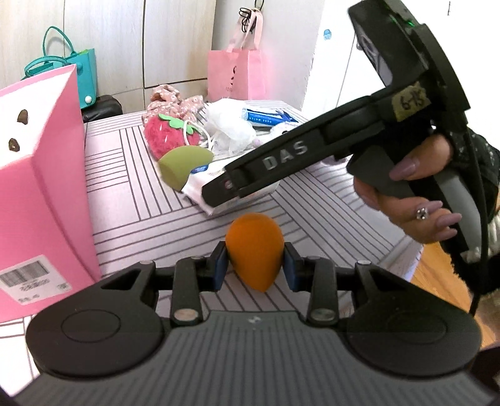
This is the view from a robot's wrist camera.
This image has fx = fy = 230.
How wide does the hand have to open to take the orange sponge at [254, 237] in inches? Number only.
1.5
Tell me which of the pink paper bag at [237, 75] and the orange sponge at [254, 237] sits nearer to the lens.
orange sponge
